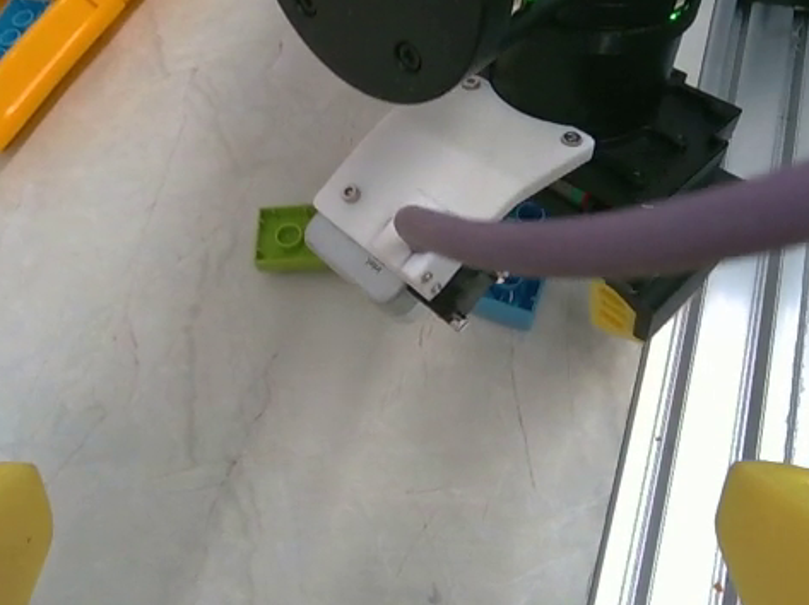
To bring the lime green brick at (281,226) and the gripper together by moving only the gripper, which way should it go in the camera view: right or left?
left
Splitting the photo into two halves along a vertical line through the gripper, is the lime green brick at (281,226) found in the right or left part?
left
